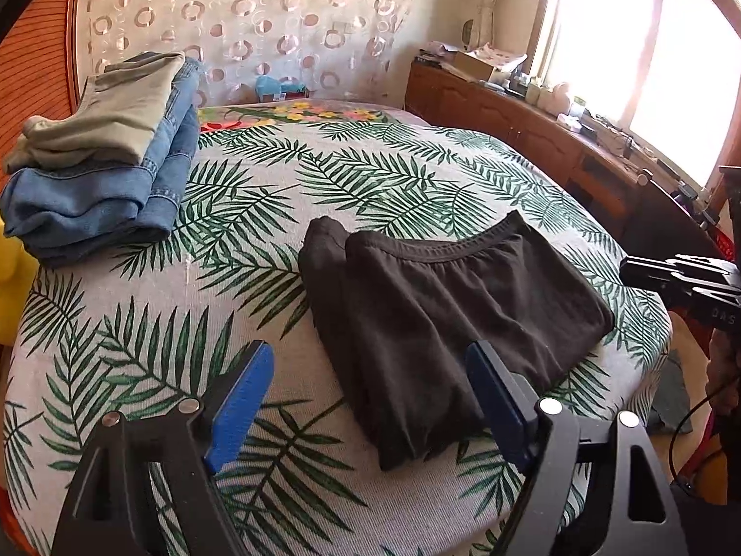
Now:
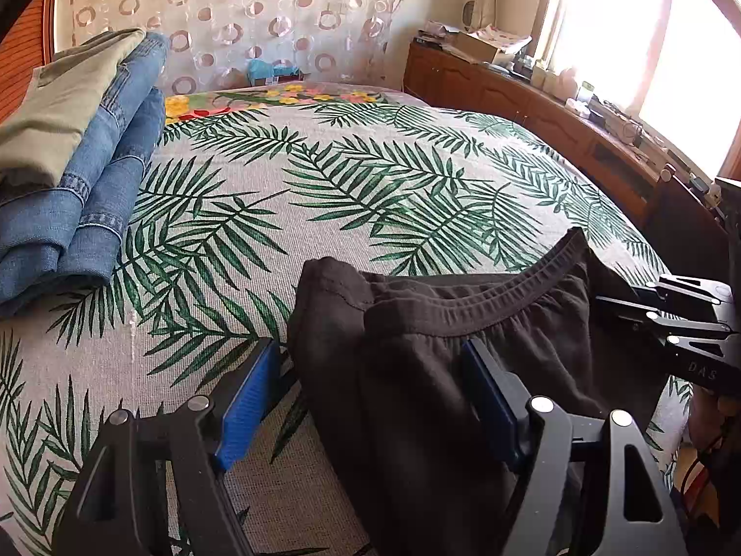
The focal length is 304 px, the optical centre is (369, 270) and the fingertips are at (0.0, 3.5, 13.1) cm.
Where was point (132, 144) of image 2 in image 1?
[181, 145]
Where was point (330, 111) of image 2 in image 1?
[331, 128]
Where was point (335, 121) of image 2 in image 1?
[335, 136]
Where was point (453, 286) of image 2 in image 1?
[410, 240]
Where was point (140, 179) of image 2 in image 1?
[187, 172]
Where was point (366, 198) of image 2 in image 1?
[355, 191]
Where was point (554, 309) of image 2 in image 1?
[486, 260]
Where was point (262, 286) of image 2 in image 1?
[281, 240]
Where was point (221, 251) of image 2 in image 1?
[252, 220]
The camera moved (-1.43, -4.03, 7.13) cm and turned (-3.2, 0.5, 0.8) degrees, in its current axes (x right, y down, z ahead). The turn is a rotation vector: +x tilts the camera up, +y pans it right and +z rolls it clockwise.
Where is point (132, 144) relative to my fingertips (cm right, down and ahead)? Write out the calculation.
Same point in image 1: (181, 145)
Lens distortion: too large to triangulate
Depth by eye ~ 15.5 cm
Right of the camera ~ -17.2 cm
Down from the camera ~ -9.1 cm
From the fingertips = (right, down, depth) - fingertips = (-17.2, -9.1, 15.5) - (0.0, 3.5, 13.1) = (-17.2, -12.6, 2.4) cm
Between the fingers? no
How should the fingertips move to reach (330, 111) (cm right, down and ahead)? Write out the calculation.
Same point in image 1: (331, 128)
Lens distortion: too large to triangulate
Depth by eye ~ 29.7 cm
Right of the camera ~ -4.2 cm
Down from the camera ~ -17.4 cm
From the fingertips = (right, down, depth) - fingertips = (-4.2, -17.4, 29.7) - (0.0, 3.5, 13.1) = (-4.2, -20.9, 16.6) cm
Between the fingers? no
